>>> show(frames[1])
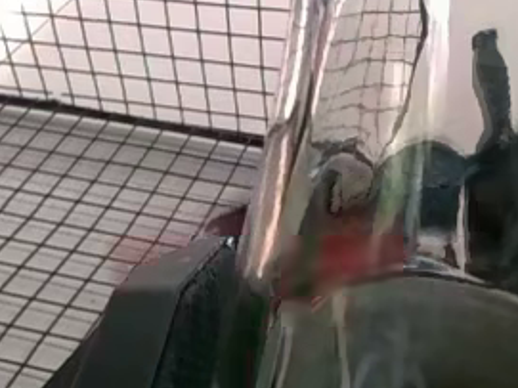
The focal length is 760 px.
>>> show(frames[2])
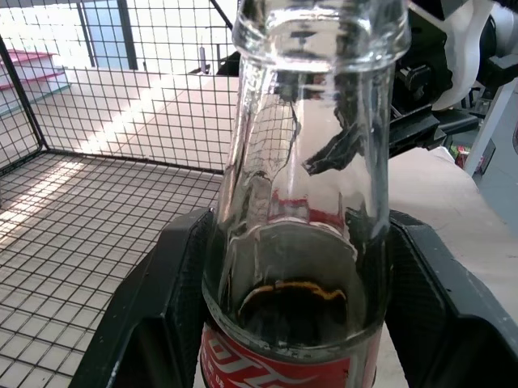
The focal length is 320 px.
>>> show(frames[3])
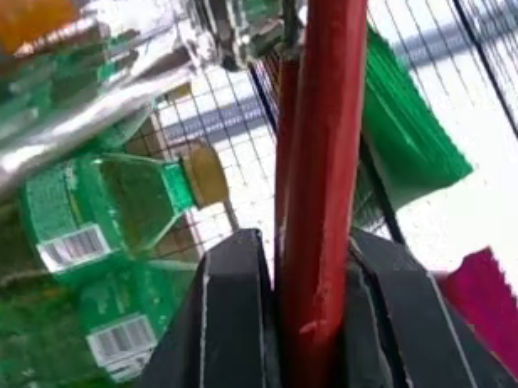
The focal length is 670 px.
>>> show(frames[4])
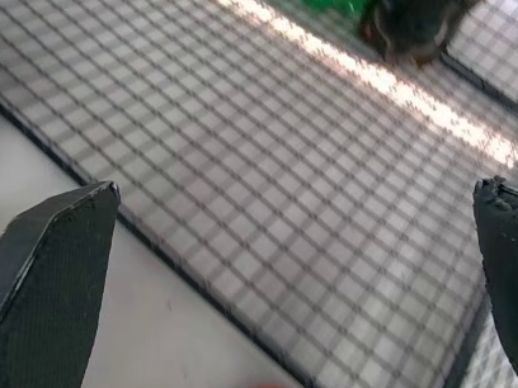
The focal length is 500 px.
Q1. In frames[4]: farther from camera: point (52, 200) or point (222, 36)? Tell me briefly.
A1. Point (222, 36), it's more distant.

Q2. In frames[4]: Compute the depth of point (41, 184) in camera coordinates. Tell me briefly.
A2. Approximately 20.1 cm.

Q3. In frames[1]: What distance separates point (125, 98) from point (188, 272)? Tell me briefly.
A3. 29.2 cm

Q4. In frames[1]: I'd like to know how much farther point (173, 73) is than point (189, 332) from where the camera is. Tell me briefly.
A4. by 30.3 cm

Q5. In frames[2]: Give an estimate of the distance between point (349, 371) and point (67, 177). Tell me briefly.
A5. That's roughly 34.2 cm.

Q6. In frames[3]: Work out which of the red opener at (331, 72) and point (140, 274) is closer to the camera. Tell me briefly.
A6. Pretty sure it's the red opener at (331, 72).

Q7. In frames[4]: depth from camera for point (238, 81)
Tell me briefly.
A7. Looks like 28.2 cm.

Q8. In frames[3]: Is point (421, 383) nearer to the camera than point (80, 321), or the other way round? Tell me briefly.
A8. Point (421, 383), by the look of it.

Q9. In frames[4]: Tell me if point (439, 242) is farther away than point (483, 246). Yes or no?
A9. yes

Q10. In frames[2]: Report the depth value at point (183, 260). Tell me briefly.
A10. That's 6.8 cm.

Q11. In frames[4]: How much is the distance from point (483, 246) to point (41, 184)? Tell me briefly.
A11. About 16.7 cm, straight-line.

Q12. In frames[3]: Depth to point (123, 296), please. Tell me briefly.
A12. Around 34.4 cm.

